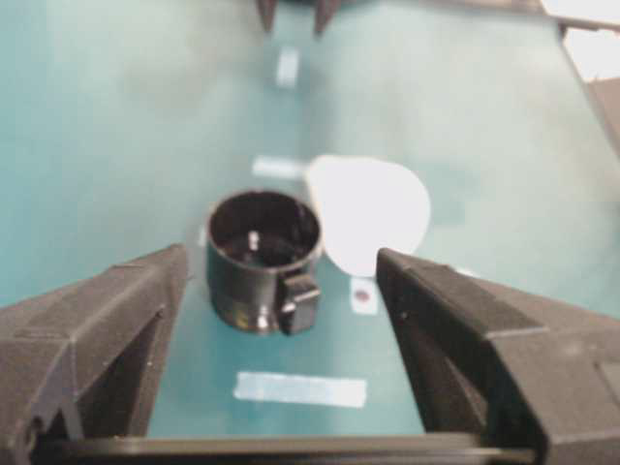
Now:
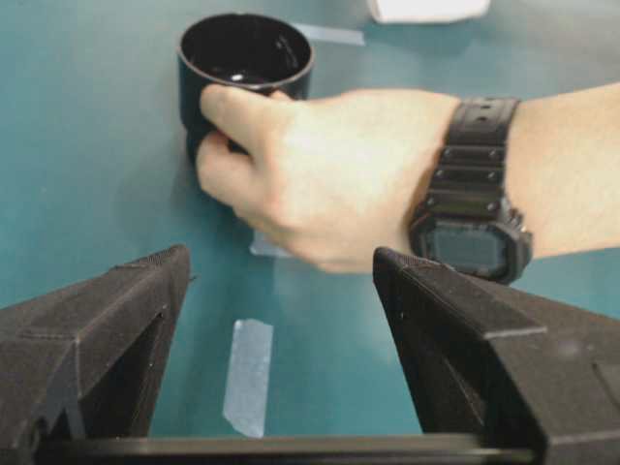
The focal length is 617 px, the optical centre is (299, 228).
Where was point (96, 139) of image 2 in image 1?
hidden
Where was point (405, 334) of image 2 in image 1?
on the gripper
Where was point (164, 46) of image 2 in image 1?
[159, 188]
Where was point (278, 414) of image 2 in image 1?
out of view
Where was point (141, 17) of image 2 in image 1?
[140, 159]
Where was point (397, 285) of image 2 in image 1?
on the gripper
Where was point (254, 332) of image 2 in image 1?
out of view
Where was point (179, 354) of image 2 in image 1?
out of view
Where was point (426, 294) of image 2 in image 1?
on the gripper
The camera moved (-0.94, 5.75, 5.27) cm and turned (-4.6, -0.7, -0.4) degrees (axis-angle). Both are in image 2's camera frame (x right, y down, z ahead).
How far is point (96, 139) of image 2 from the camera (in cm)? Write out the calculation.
In image 1: hidden, so can't triangulate
Estimated depth ≈ 36.8 cm
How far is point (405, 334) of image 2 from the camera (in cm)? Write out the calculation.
In image 1: it moves with the camera, so can't triangulate
Estimated depth ≈ 13.7 cm
